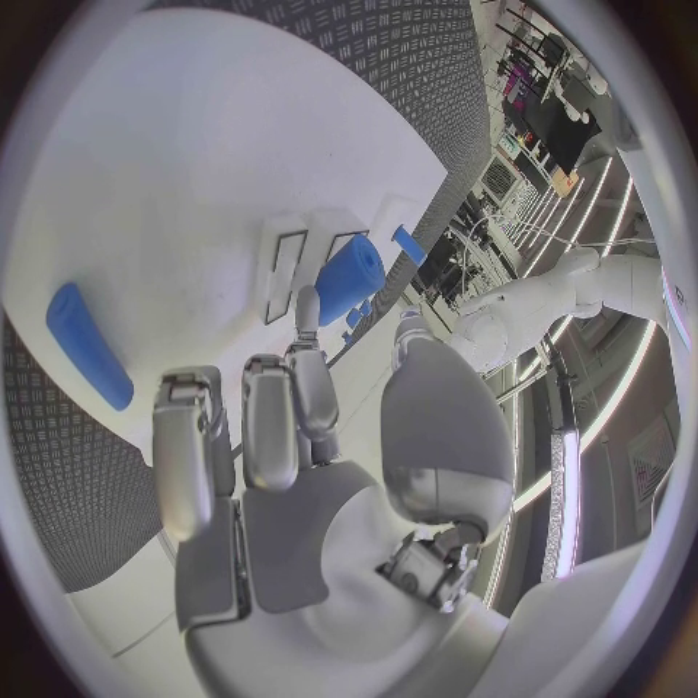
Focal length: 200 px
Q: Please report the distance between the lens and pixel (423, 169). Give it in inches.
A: 6.5 in
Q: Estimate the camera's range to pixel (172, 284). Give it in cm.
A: 6.4 cm
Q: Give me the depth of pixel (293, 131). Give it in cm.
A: 6.1 cm
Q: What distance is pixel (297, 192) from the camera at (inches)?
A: 3.4 in
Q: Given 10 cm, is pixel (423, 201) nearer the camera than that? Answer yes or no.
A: no
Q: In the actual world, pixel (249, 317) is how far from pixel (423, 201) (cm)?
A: 24.4 cm
